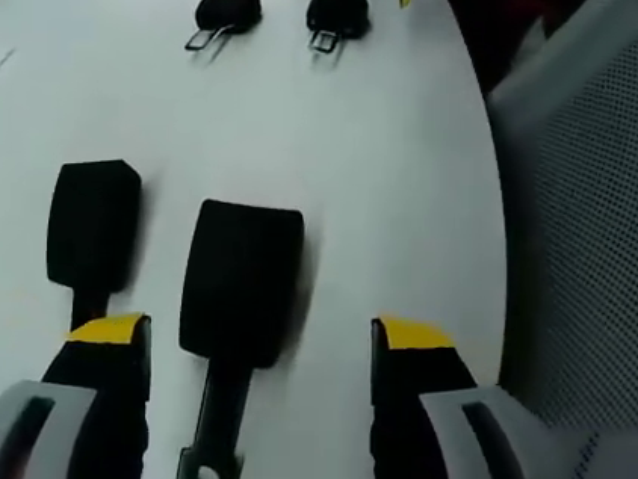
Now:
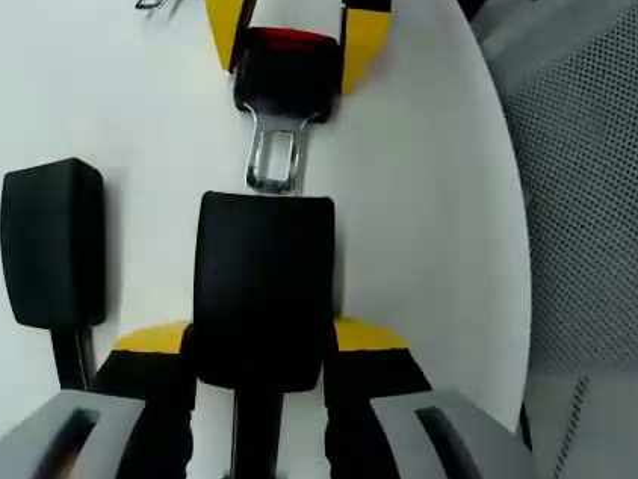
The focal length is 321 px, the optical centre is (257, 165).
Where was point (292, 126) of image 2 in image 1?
moved
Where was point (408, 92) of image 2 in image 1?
[406, 135]
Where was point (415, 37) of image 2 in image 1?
[422, 85]
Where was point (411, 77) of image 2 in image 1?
[412, 122]
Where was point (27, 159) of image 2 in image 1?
[80, 157]
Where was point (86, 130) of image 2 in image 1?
[133, 141]
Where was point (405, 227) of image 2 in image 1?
[384, 248]
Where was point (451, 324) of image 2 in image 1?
hidden
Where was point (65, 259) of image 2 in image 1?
[100, 233]
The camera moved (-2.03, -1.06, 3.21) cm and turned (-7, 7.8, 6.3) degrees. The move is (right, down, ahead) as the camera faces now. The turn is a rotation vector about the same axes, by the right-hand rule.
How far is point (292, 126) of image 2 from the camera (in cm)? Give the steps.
In image 1: it moved, so can't triangulate
Depth by eye ≈ 14.7 cm
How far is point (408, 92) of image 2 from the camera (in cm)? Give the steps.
In image 1: (406, 135)
Lens distortion: too large to triangulate
Depth by eye ≈ 16.4 cm
